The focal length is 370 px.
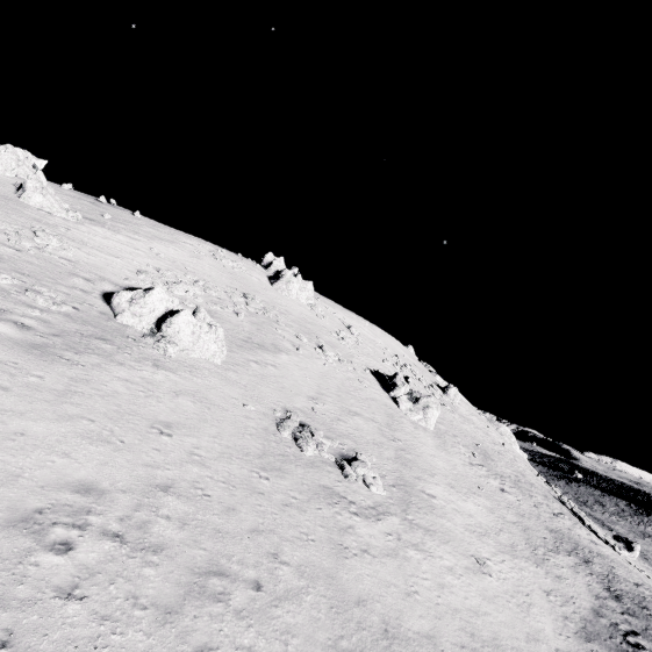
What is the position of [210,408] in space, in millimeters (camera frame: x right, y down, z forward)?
(-5652, 4077, 18144)

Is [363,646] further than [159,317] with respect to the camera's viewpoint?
No

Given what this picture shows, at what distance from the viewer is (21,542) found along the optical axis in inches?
328

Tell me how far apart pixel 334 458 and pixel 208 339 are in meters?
9.99

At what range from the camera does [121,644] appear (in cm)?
759

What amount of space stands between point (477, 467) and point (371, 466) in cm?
1828

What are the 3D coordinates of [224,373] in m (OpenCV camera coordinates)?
(-6.08, 2.90, 22.24)

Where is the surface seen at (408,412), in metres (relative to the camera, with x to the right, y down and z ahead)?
(7.96, 8.39, 36.04)

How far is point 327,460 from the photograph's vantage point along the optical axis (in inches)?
780

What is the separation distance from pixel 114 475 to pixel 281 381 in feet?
48.9

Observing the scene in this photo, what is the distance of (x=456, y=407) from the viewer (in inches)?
2365

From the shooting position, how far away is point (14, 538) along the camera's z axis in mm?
8310

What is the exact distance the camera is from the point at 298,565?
40.0 feet

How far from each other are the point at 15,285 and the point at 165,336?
7512 mm

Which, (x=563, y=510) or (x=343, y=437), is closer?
(x=343, y=437)

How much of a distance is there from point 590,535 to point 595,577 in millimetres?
10268

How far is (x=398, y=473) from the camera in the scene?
23479 millimetres

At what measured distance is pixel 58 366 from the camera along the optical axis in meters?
14.8

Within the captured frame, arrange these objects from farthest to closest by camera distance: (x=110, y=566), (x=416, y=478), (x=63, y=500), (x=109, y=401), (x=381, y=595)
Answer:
(x=416, y=478), (x=109, y=401), (x=381, y=595), (x=63, y=500), (x=110, y=566)

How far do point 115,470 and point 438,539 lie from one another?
15.8m

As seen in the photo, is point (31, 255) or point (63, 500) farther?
point (31, 255)

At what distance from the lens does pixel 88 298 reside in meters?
21.7

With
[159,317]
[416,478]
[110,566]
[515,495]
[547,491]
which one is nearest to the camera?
[110,566]
